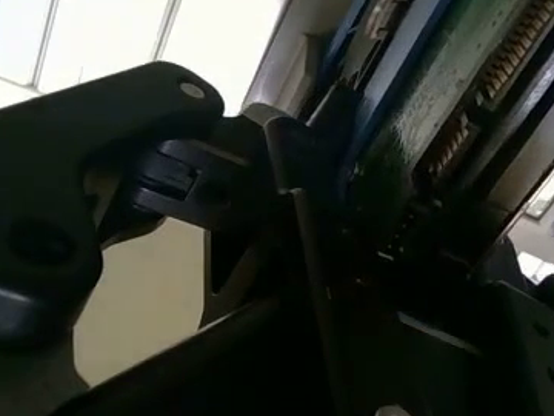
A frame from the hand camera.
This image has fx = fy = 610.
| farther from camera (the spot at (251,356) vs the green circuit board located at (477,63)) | The green circuit board located at (477,63). |
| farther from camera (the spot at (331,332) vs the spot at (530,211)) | The spot at (530,211). |
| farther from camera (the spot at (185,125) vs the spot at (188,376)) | The spot at (185,125). |
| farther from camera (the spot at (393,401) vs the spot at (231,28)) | The spot at (231,28). |
